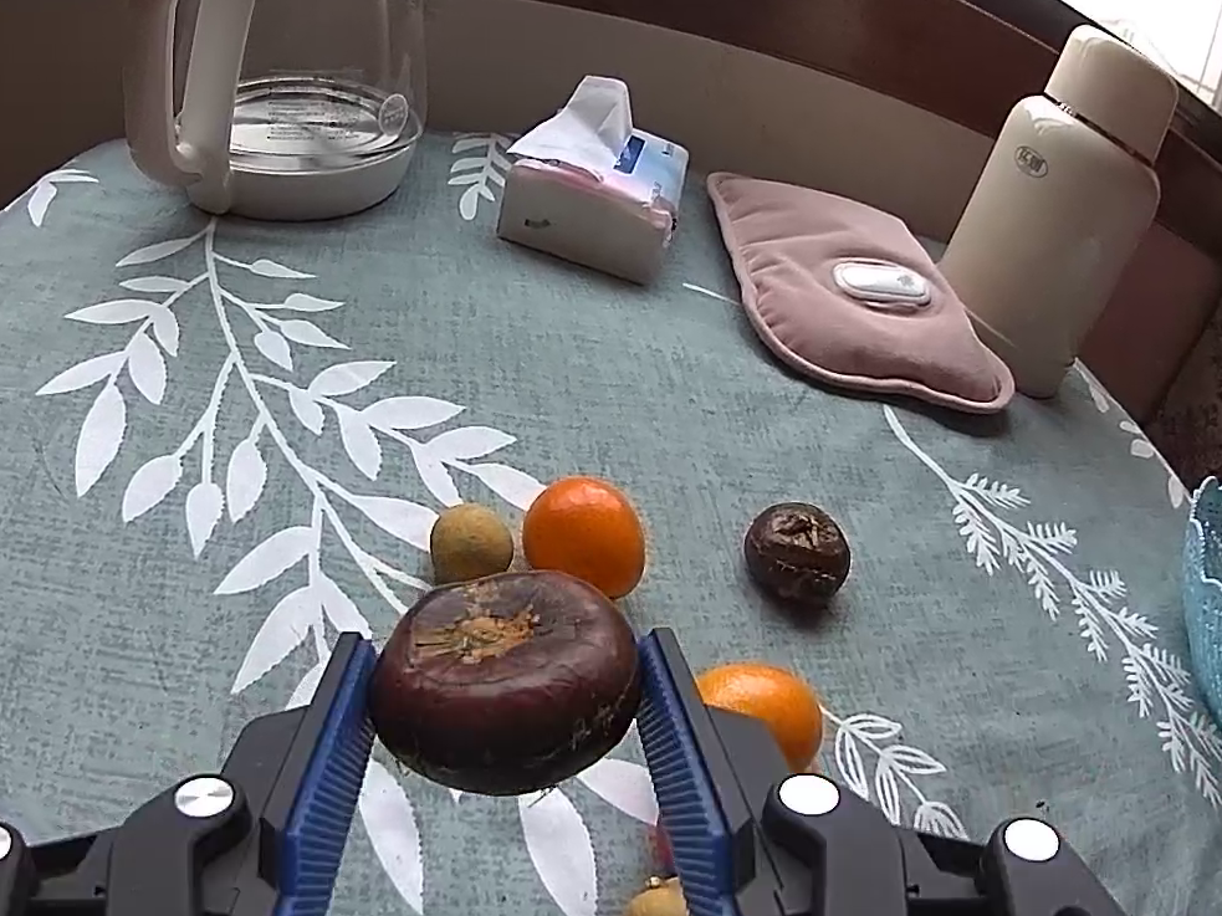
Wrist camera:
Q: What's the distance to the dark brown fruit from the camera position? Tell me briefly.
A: Estimated at 97 millimetres.
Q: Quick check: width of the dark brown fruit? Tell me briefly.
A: Roughly 39 millimetres.
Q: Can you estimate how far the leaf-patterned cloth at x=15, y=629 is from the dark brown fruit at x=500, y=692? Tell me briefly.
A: ~168 millimetres
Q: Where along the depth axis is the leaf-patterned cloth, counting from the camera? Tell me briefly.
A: Roughly 185 millimetres.
